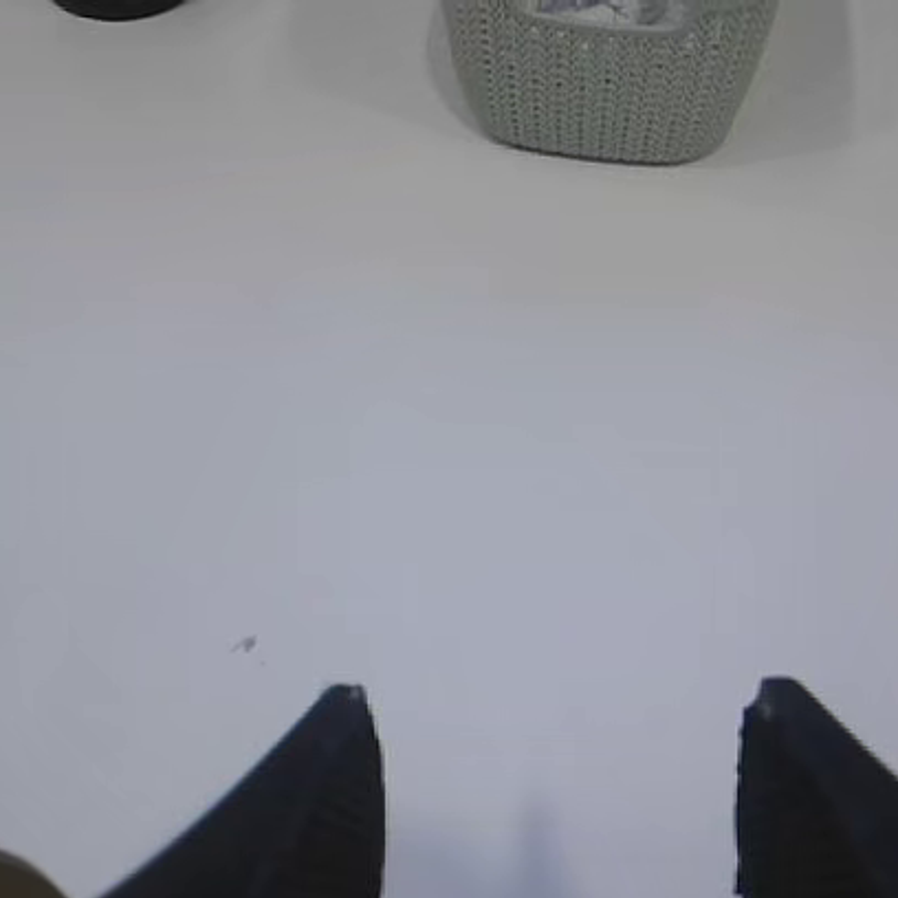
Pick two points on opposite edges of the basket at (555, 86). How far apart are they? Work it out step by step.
True span ≈ 12.9 cm
Edge pixels: (461, 82), (749, 82)
Span in pixels = 749 − 461 = 288 px
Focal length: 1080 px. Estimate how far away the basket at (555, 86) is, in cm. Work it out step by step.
Depth = focal length × true span ÷ span in pixels = 1080 × 12.9 ÷ 288 = 48.4 cm
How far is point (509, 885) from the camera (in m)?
0.32
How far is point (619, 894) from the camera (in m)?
0.32
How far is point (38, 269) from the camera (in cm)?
45.4
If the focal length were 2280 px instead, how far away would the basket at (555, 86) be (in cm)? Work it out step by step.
Depth = focal length × true span ÷ span in pixels = 2280 × 12.9 ÷ 288 = 102.1 cm
